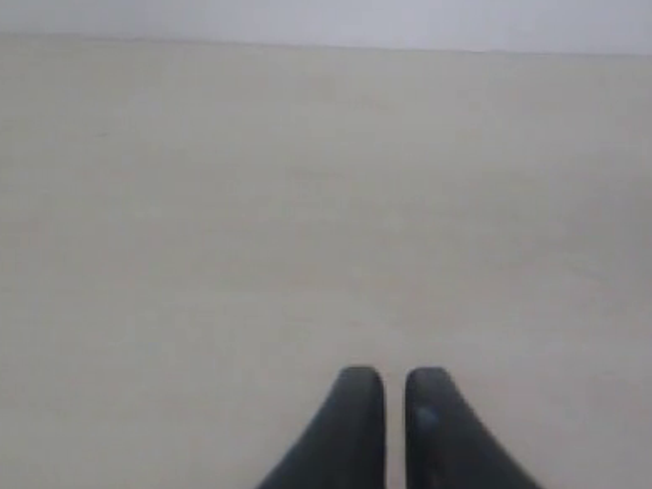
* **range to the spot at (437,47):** 550 millimetres
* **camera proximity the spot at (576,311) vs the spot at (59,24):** the spot at (576,311)
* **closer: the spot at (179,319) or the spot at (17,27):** the spot at (179,319)
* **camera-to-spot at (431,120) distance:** 485 millimetres
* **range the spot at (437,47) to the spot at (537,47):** 67 millimetres
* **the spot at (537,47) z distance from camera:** 539 millimetres
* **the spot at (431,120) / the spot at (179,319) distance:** 209 millimetres
